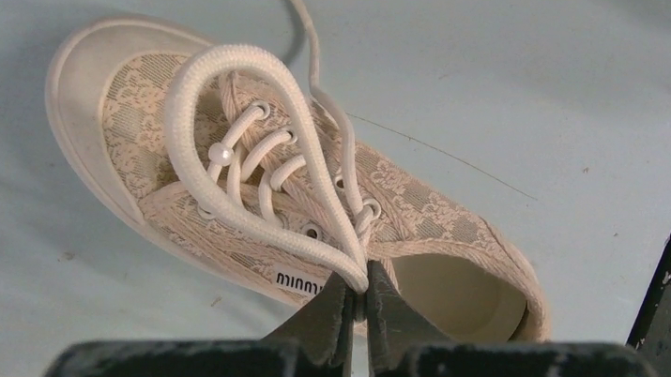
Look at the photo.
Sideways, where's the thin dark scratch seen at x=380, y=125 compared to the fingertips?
I'd say 0.4 inches to the right.

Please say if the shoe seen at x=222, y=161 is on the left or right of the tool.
It's left for the shoe seen at x=222, y=161.

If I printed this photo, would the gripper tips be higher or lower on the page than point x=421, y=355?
In the photo, the gripper tips appear higher than point x=421, y=355.

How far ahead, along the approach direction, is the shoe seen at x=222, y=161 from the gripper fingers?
Close to 1.6 inches.

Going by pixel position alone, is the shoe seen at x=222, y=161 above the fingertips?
Yes.

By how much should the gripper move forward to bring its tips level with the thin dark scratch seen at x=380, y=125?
4.0 inches forward.

